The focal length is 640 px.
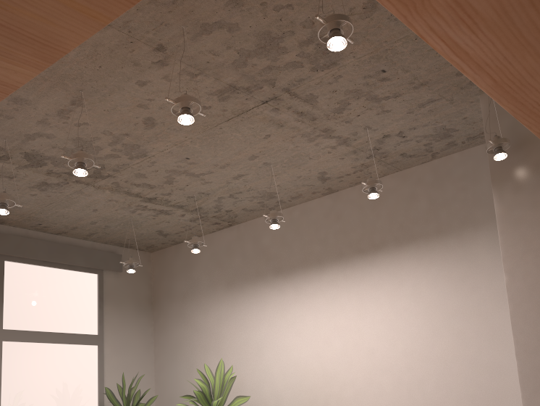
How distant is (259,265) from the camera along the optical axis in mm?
5710

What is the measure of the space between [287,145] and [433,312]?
1569 mm

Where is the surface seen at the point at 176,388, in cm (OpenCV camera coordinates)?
(-91, 180, 610)

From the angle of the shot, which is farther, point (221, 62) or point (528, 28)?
point (221, 62)

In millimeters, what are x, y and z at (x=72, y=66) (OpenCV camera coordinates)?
(-983, -671, 3339)

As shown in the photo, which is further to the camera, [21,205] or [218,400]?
[218,400]

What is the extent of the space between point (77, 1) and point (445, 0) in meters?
1.04

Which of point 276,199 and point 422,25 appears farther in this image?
point 276,199

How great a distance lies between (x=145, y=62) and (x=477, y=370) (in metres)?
2.84

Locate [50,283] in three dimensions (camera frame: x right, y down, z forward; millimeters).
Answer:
(-1975, 730, 5793)

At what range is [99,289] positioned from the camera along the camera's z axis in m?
6.15

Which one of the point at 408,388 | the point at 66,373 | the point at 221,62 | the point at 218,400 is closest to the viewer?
the point at 221,62

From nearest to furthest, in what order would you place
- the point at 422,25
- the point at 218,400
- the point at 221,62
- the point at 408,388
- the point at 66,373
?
the point at 422,25
the point at 221,62
the point at 408,388
the point at 218,400
the point at 66,373

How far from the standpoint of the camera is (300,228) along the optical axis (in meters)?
5.48

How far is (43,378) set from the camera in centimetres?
548

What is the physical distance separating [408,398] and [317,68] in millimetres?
2442

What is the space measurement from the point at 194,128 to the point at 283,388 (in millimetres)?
2389

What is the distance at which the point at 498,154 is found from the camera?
11.4ft

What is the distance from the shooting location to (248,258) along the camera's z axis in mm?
5819

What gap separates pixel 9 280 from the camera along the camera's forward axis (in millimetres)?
5521

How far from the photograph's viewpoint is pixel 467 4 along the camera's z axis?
1.98m

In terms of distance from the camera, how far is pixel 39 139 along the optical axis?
4.10 metres

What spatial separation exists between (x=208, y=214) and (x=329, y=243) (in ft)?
3.77
